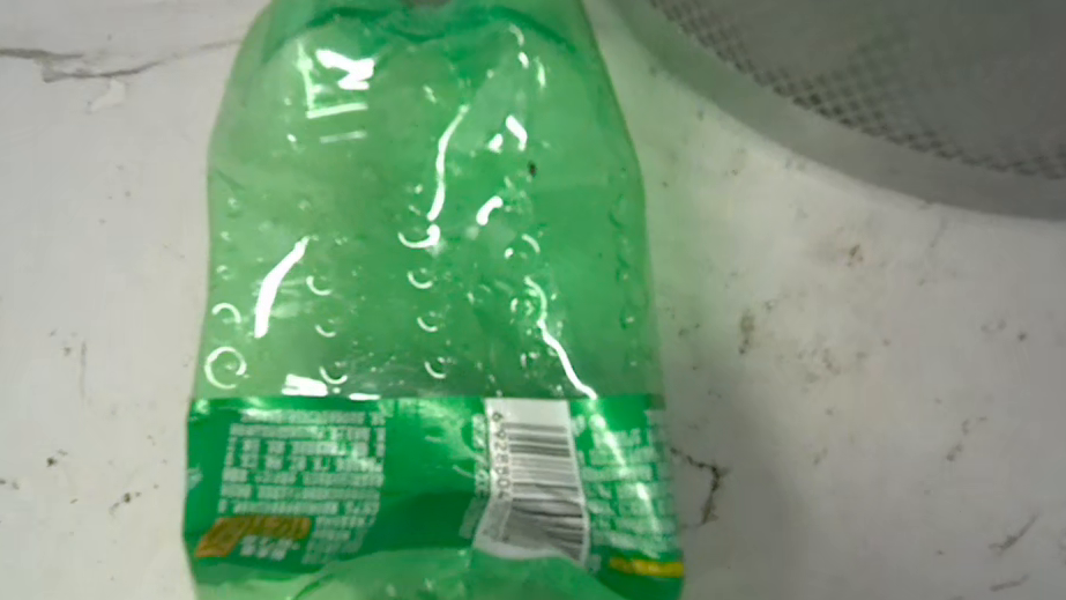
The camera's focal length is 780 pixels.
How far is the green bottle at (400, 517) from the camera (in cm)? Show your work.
Actual size ~ 7.7 cm
Opposite edges: (185, 541), (671, 489)
Size in the image = sqrt((671 - 185)**2 + (541 - 489)**2) = 489 px
Distance = focal length * actual size / size in the image = 780 * 7.7 / 489 = 12.3 cm
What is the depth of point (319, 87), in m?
0.12
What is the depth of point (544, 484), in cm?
11.9
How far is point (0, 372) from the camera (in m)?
0.18
